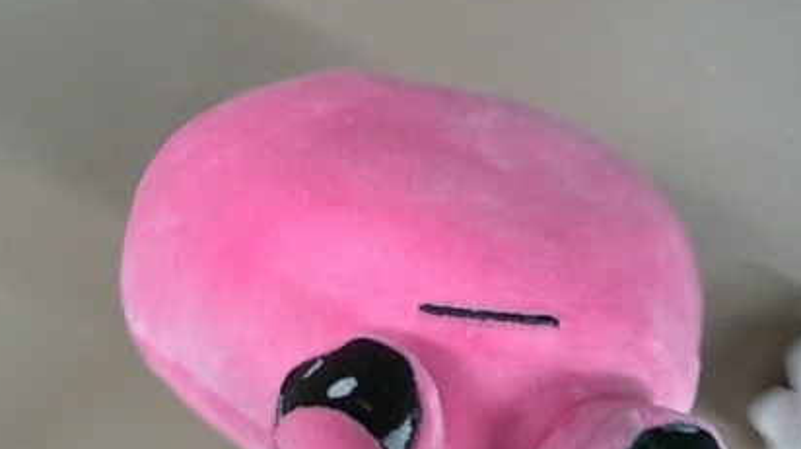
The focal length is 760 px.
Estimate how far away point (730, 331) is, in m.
0.556
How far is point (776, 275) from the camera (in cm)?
54.0
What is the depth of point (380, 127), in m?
0.234
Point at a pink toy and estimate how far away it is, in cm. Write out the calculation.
Position in the image: (397, 282)
Endpoints: (229, 438), (701, 320)
Apparent size = √((701 − 229)² + (438 − 320)²) = 487 px
Physical size ≈ 14.7 cm
Depth = focal length × physical size ÷ apparent size = 760 × 14.7 ÷ 487 = 22.9 cm
